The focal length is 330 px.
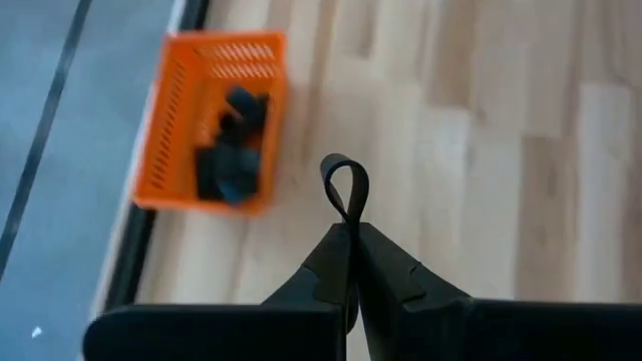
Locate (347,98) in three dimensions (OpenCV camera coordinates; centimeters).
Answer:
(2.3, -7.9, 30.3)

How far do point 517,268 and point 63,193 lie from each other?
152.3 centimetres

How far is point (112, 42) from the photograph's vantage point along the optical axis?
1.368m

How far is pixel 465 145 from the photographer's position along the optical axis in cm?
27.5

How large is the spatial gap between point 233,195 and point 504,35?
0.271 m

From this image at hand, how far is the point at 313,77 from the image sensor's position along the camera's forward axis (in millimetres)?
313

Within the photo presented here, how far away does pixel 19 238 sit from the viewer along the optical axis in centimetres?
122.9

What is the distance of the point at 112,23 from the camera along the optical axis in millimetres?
1394

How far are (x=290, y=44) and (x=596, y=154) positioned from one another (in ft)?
0.932

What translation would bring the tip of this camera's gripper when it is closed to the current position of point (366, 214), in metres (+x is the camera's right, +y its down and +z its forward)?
(0.027, 0.007, 0.169)

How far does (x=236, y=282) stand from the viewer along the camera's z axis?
0.946 feet

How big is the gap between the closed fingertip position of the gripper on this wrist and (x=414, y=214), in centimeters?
17.6

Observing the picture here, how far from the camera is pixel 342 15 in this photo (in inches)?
12.62

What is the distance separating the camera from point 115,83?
1324mm

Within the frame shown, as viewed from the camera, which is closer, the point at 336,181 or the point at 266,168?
the point at 266,168

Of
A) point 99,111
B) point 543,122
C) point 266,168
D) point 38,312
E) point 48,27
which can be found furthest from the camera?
point 48,27

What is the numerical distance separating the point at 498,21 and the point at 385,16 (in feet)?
0.331

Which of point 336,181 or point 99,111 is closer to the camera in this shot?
point 336,181

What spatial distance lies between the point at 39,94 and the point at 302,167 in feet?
5.679

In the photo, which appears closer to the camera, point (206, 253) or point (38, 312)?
point (206, 253)

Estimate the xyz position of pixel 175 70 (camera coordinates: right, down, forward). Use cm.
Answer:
(-13.3, -10.1, 29.1)

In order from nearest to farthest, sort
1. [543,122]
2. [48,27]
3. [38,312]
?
[543,122], [38,312], [48,27]

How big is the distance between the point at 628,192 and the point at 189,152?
368mm

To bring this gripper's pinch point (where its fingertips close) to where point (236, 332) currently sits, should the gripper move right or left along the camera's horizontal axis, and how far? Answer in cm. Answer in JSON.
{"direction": "left", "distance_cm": 2.0}

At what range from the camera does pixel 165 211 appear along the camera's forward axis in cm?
31.4

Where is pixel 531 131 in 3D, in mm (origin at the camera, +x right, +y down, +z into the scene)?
(172, -43, 267)

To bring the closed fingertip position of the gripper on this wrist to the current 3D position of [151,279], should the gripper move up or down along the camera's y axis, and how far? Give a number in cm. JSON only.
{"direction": "down", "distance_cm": 7.1}
